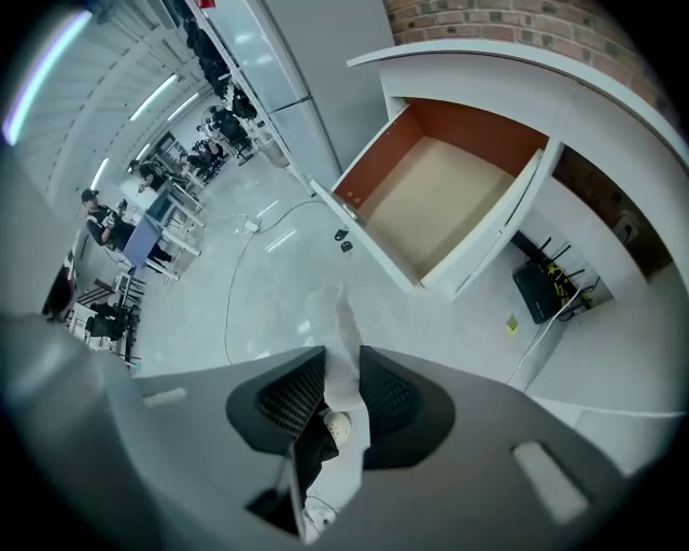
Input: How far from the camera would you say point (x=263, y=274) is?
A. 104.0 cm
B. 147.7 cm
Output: A
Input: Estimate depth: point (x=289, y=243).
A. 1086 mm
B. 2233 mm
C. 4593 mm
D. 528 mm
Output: A
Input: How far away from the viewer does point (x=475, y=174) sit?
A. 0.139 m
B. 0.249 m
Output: B
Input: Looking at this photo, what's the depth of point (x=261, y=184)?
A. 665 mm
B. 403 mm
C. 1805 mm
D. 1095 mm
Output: C
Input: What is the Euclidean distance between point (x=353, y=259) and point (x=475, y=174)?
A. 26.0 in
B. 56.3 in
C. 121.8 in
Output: A
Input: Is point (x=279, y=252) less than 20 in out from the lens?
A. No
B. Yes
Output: A
